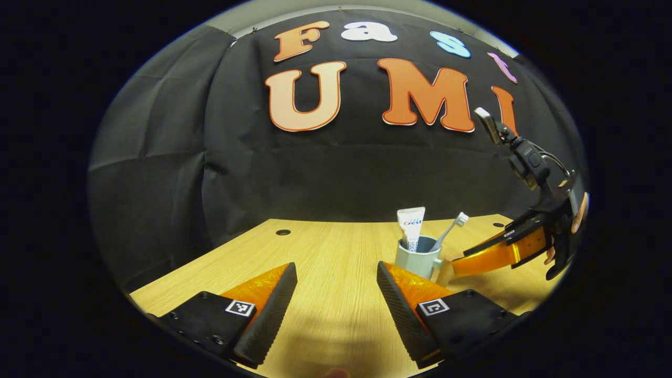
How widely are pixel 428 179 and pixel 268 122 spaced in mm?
655

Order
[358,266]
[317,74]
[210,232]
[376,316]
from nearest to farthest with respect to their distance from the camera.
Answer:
1. [376,316]
2. [358,266]
3. [317,74]
4. [210,232]

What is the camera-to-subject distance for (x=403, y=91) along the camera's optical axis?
1.475ft

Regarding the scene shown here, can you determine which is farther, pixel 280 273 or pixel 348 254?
pixel 348 254

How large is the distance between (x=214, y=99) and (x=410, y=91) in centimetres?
77.0

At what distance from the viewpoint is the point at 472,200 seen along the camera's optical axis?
0.57 metres

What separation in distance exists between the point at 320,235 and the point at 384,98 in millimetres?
578

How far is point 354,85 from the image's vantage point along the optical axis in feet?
1.52

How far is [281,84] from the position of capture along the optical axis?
48.4 centimetres

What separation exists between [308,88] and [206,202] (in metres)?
0.63

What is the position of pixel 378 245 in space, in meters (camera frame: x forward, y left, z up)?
(0.483, -0.126, -0.180)

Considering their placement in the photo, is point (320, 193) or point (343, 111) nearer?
point (343, 111)

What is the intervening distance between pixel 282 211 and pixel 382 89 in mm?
649

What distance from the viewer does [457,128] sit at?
0.47 meters

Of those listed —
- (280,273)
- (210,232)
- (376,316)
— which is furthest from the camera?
(210,232)

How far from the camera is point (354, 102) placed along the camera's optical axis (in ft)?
1.61

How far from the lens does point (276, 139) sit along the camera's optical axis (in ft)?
1.87

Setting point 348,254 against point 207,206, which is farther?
point 207,206

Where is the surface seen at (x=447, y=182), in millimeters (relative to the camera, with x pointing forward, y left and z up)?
(560, -432, 48)

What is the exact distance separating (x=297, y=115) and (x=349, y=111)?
0.598 feet

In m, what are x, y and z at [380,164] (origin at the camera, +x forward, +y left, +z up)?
(0.563, -0.152, 0.116)

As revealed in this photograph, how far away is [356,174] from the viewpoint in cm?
58.3

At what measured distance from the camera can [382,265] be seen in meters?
0.13
